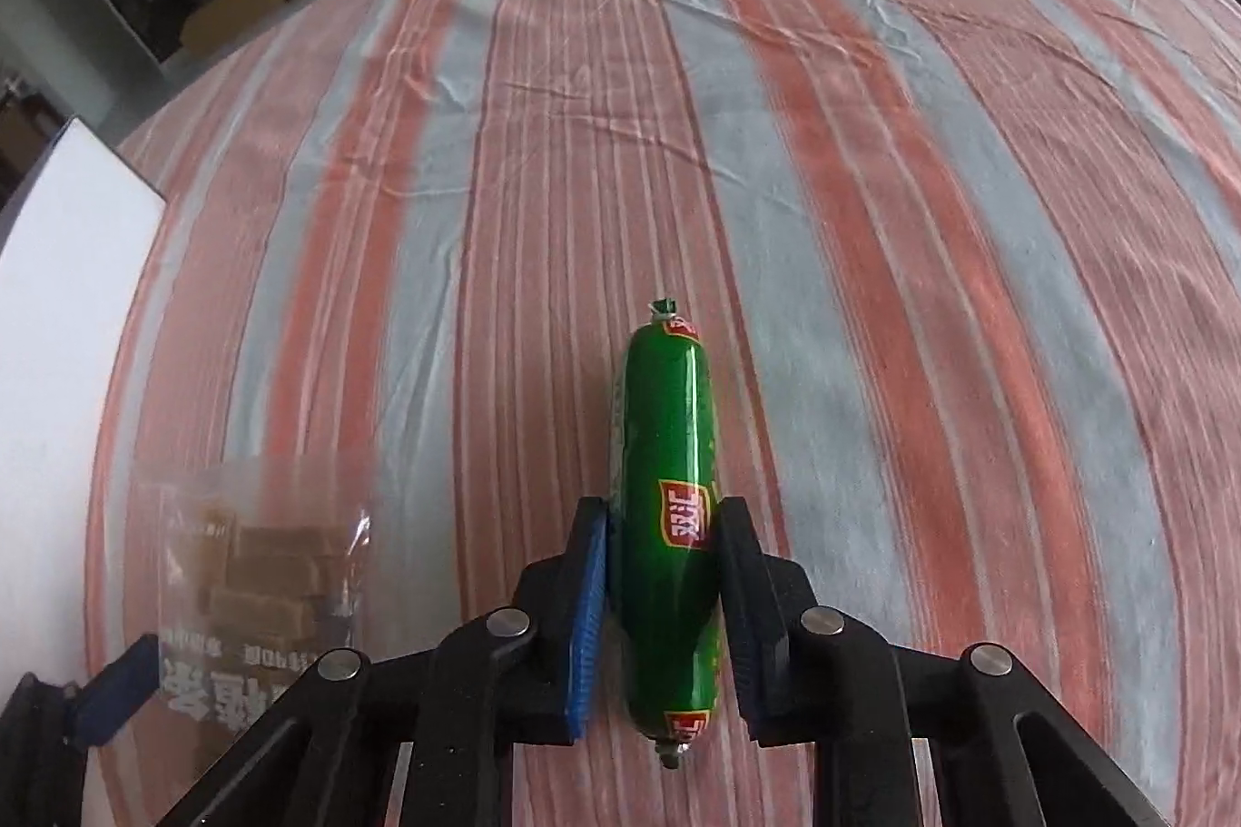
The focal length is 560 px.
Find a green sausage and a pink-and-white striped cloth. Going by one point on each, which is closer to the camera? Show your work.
Green sausage: at (664, 493), depth: about 10.7 cm
Pink-and-white striped cloth: at (1028, 260), depth: about 13.8 cm
Comparison: 10.7 < 13.8
Answer: green sausage
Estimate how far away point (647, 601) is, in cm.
9.8
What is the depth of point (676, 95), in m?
0.185
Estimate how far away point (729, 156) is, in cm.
16.9
